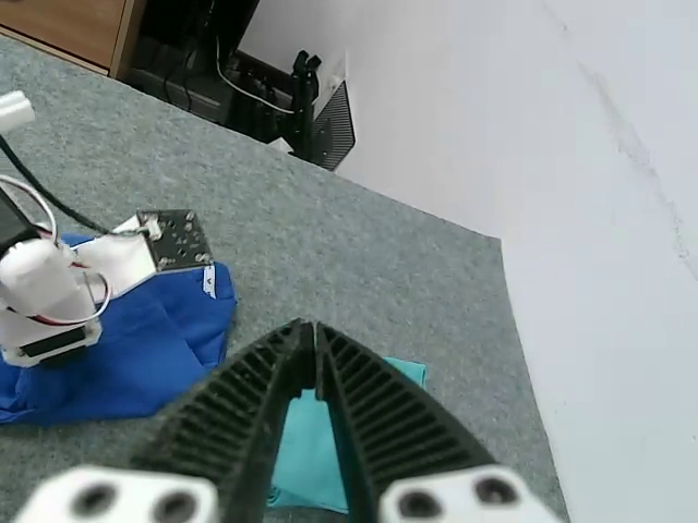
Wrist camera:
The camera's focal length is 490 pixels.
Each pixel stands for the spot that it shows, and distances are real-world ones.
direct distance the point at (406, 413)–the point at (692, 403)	50.8 cm
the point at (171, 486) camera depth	7.5 cm
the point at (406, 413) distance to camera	9.7 cm
